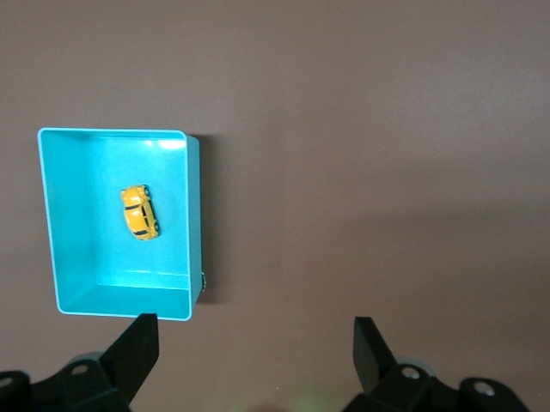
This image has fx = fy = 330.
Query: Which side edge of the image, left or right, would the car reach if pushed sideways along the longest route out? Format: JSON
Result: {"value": "right"}
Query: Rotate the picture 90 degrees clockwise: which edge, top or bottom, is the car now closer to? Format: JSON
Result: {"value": "top"}
